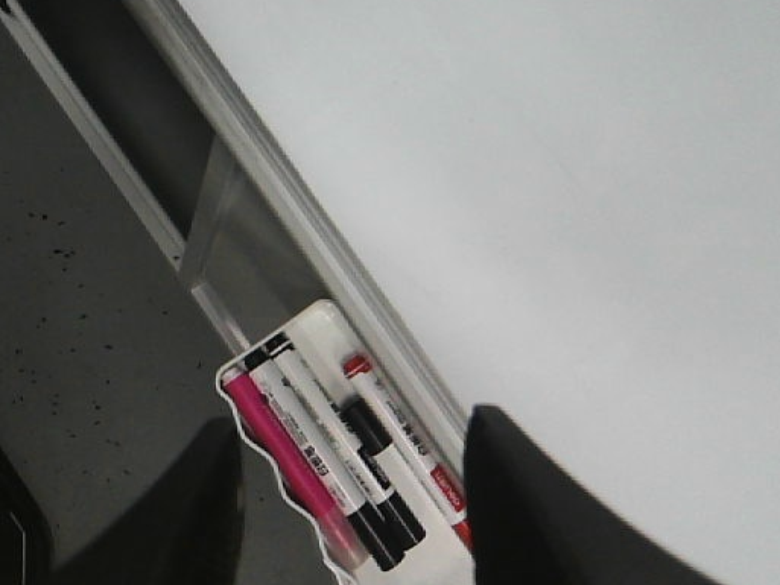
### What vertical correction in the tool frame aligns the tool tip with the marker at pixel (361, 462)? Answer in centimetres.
18.7 centimeters down

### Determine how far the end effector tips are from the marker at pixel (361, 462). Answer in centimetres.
about 32.3 centimeters

